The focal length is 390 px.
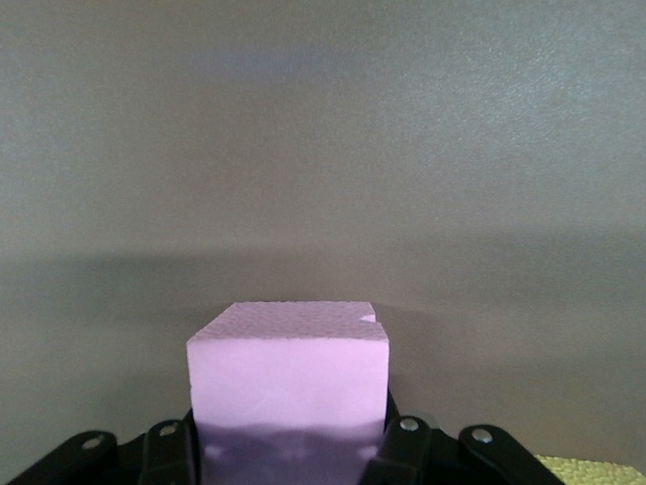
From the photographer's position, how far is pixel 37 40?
0.538 ft

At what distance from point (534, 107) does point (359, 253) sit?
0.092m

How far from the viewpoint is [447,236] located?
165 millimetres

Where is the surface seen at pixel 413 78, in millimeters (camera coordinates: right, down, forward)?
(36, -67, 157)

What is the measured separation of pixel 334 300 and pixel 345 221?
0.115ft

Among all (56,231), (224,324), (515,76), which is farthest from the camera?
(56,231)

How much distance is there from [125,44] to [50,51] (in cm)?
3.3

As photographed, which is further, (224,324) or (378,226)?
(378,226)

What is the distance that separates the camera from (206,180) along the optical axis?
16.8 cm

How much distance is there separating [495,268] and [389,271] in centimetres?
4.5

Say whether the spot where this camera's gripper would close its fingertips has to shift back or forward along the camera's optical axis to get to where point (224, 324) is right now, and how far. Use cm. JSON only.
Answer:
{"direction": "back", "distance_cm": 3.6}

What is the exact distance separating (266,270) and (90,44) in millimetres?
121

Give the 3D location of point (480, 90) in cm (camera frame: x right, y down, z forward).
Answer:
(6.3, -6.2, 15.6)

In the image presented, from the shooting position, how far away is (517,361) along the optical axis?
0.563ft

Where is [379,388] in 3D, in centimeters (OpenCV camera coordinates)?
(1.5, 4.1, 11.0)

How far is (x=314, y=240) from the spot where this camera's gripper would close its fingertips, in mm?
62

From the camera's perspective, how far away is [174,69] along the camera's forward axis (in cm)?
16.3

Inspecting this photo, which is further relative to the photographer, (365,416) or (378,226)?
(378,226)

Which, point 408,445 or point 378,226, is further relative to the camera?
point 378,226

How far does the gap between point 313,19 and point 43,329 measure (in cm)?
18.6

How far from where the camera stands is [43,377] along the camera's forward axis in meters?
0.187

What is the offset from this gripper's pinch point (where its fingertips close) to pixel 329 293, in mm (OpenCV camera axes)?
(13, -38, 8)

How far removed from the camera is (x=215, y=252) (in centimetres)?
17.2

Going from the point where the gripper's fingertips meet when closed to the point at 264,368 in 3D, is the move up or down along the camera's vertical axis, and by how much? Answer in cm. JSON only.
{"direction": "up", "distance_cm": 2.5}

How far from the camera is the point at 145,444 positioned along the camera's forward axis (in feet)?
0.350

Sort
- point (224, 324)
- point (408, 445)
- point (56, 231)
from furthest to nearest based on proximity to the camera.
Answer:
1. point (56, 231)
2. point (224, 324)
3. point (408, 445)

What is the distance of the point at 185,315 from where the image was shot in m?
0.178
